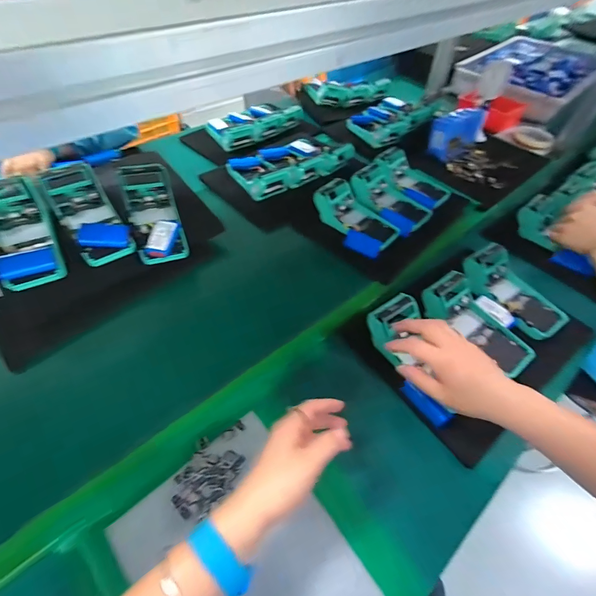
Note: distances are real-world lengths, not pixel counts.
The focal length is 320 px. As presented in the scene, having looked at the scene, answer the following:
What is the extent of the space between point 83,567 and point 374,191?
75.2 cm

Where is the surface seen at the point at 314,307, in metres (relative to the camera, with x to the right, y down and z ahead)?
(0.036, 0.019, 0.654)

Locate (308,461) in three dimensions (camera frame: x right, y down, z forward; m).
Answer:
(0.010, 0.150, 0.287)

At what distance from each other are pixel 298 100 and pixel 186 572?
1.187 meters

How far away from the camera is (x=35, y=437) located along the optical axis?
0.608m

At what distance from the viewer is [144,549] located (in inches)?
13.27

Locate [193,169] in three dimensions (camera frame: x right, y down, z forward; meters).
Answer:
(-0.274, -0.337, 0.835)

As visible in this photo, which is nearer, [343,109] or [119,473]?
[119,473]

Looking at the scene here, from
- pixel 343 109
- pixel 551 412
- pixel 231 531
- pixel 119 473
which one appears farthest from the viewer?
pixel 343 109

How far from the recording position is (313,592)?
1.060 feet

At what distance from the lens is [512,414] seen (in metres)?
0.324

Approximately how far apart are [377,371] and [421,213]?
375 millimetres

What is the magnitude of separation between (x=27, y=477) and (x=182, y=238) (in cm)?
51.9

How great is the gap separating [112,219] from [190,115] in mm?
1786

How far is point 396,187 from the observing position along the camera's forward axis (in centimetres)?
70.3

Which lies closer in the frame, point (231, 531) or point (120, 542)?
point (231, 531)

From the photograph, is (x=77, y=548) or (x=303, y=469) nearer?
(x=303, y=469)

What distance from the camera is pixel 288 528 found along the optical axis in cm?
35.4

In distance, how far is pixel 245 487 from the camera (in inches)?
10.54

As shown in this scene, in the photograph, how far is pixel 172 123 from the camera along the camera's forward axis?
2.002 m

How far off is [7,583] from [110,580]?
0.099 metres

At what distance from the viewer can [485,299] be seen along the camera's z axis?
53.4 centimetres

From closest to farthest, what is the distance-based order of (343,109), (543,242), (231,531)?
1. (231,531)
2. (543,242)
3. (343,109)
